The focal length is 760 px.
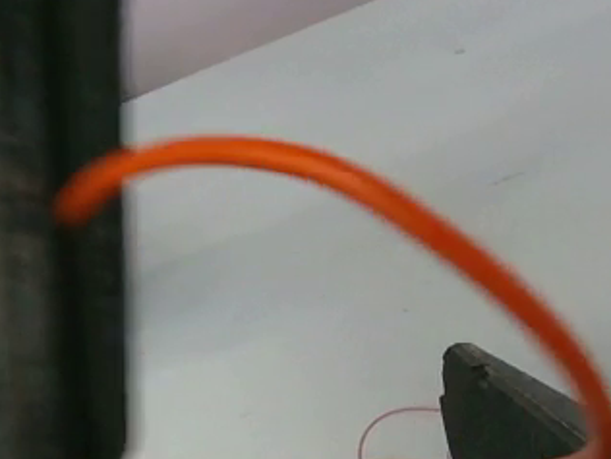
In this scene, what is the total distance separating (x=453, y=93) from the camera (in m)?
0.608

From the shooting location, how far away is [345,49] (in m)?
0.678

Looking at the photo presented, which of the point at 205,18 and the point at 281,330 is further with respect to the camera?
the point at 205,18

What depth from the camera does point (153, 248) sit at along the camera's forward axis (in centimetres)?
60.5

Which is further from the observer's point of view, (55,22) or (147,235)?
(147,235)

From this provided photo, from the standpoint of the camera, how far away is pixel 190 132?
67.4 cm

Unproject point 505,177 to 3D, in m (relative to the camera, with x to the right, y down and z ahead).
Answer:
(0.140, -0.036, 0.548)

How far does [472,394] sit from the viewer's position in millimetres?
131

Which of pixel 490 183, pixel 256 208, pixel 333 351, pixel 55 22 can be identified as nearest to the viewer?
pixel 55 22

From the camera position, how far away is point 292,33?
0.770 m

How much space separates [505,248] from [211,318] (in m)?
0.210

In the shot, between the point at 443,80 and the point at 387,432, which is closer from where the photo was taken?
the point at 387,432

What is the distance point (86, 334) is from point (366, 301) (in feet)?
1.532

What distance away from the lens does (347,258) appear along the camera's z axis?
54.6cm

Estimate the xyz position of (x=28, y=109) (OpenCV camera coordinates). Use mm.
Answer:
(-20, -9, 53)

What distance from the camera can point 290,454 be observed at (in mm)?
470

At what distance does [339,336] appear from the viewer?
0.511 metres

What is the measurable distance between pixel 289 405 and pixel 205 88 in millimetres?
336

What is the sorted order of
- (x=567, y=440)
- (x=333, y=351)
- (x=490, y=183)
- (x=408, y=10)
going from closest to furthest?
1. (x=567, y=440)
2. (x=333, y=351)
3. (x=490, y=183)
4. (x=408, y=10)

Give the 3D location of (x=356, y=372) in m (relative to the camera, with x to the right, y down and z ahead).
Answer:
(0.033, 0.093, 0.491)

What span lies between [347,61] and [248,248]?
0.200 m

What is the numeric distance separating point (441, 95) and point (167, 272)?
10.09 inches

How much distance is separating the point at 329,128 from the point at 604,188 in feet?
0.703
